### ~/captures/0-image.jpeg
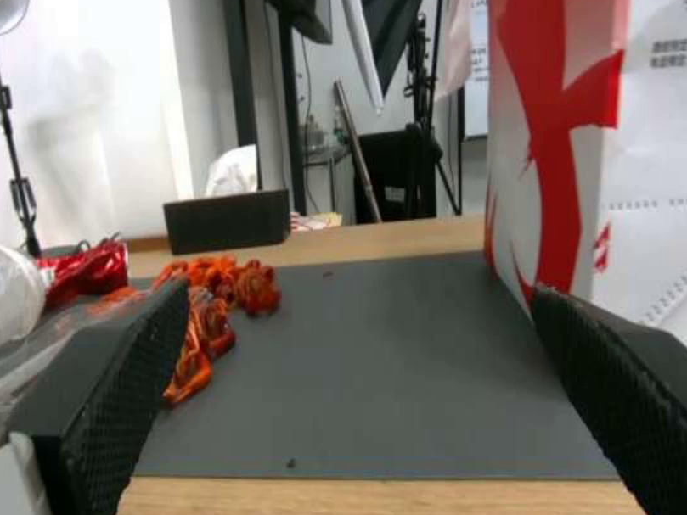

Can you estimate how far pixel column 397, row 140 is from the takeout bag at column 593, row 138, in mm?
About 2507 millimetres.
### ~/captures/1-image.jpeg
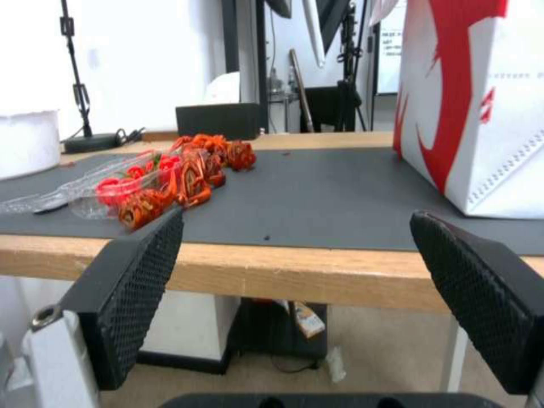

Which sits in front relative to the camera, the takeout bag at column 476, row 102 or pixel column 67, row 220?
The takeout bag at column 476, row 102.
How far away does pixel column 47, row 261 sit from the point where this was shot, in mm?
About 252 millimetres.
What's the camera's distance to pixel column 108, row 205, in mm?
About 299 millimetres.
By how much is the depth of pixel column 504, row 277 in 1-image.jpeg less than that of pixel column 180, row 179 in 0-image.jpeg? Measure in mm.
794 millimetres.
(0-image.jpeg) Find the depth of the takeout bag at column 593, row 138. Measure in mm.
About 240 millimetres.
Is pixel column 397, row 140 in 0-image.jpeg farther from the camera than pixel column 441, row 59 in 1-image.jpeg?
Yes.
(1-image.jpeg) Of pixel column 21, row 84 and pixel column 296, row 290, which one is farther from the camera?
Pixel column 21, row 84.
